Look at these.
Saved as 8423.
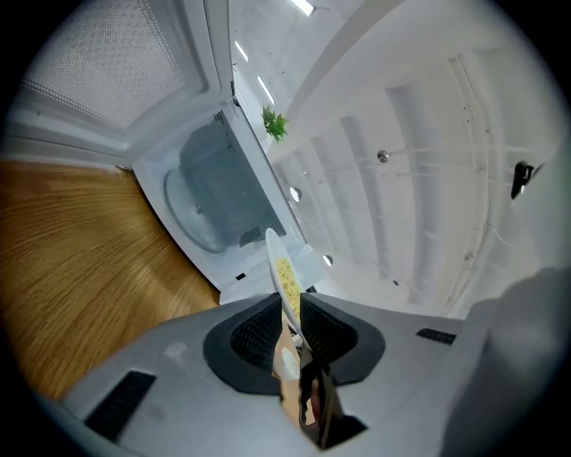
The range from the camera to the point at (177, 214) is 8.7 in.
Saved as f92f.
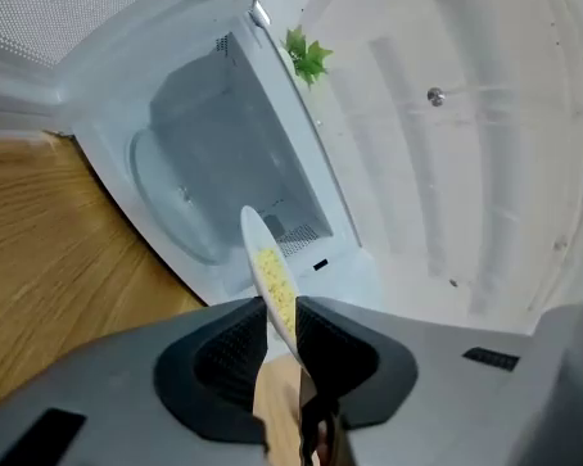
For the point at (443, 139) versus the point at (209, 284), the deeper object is the point at (443, 139).
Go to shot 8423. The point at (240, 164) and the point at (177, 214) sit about 11.4 in from each other.
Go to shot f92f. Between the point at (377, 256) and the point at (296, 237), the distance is 245.6 in.
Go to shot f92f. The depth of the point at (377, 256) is 231.7 in.
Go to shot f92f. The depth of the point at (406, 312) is 183.9 in.
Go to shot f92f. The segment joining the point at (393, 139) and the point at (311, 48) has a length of 152.0 in.
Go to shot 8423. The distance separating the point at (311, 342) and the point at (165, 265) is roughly 10.4 in.
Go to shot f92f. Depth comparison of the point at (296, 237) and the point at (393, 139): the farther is the point at (393, 139).
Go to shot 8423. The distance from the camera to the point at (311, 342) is 3.6 in.
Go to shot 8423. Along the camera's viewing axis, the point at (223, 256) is 12.3 in out.
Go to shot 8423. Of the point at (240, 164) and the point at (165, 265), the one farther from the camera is the point at (240, 164).
